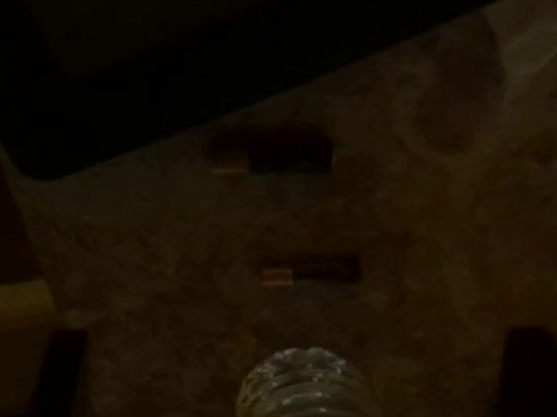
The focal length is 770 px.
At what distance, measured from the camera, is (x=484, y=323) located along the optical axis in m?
0.37

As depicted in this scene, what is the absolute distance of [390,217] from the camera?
1.090ft

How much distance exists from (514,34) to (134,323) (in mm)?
195

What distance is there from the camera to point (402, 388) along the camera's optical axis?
384 millimetres

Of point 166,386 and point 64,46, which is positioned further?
point 166,386

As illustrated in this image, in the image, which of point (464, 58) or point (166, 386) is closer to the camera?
point (464, 58)

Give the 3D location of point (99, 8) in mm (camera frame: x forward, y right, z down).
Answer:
(276, -65, -72)

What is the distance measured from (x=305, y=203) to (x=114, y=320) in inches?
4.07

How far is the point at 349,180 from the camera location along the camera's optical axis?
32.1 cm

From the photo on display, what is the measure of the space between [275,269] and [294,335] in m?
0.04

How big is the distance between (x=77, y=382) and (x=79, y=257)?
0.673ft

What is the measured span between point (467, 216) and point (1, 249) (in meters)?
0.73

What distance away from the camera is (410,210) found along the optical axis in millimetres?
331

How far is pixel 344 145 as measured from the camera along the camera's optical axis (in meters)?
0.31

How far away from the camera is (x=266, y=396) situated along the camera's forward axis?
0.35 meters

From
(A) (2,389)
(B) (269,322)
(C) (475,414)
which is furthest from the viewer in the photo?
(A) (2,389)

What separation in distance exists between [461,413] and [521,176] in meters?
0.13

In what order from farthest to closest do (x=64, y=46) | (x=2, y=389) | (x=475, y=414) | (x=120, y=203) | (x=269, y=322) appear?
(x=2, y=389) > (x=475, y=414) > (x=269, y=322) > (x=120, y=203) > (x=64, y=46)

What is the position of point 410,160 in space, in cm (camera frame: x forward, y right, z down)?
(32.0, 5.1, -1.9)

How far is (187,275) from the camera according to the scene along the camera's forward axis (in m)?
0.34

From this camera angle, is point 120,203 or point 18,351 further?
point 18,351

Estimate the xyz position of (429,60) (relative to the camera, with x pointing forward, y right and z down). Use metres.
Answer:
(0.299, 0.054, -0.054)

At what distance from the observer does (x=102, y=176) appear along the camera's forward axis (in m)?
0.31
